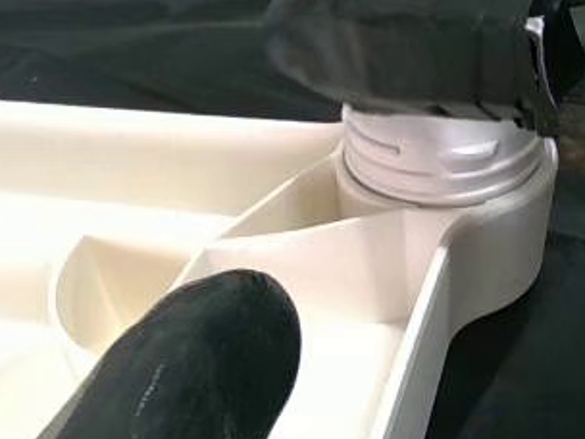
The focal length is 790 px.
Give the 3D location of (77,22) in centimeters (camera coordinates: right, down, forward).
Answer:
(-10.9, -10.2, 43.6)

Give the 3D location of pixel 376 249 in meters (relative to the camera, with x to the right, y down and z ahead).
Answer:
(0.021, 0.007, 0.190)

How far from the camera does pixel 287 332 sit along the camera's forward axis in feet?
0.324

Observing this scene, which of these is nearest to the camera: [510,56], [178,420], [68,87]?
[178,420]

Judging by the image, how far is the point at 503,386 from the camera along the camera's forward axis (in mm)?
201

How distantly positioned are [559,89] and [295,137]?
0.106m

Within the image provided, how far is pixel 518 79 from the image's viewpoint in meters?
0.123

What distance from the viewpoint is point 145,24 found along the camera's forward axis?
0.424 metres

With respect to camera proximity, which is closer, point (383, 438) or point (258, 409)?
point (258, 409)

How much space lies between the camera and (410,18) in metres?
0.131

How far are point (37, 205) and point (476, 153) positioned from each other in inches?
5.21

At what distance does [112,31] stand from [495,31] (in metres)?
0.327

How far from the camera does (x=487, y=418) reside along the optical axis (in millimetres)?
194

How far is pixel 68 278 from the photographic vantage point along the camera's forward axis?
0.204 meters

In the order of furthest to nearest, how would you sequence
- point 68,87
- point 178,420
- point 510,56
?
1. point 68,87
2. point 510,56
3. point 178,420

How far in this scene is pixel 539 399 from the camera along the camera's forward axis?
19.5 cm

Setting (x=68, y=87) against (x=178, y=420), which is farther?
(x=68, y=87)

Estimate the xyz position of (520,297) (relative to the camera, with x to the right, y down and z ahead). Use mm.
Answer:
(68, 23, 225)

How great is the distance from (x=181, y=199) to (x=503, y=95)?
127 millimetres

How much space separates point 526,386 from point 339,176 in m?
0.074

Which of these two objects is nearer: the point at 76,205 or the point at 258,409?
the point at 258,409

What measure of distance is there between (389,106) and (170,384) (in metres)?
0.090

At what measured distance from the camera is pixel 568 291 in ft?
0.736
